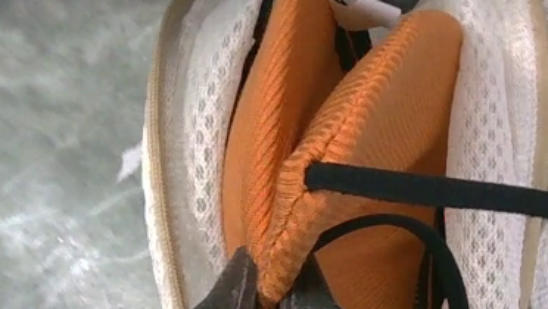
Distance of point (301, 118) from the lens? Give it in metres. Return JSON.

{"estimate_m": 0.136}

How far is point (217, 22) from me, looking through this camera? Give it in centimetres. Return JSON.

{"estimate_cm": 19.4}

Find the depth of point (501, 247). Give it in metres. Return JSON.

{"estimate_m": 0.189}

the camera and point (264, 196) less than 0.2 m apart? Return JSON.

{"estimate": true}

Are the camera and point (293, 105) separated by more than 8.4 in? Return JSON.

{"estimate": false}

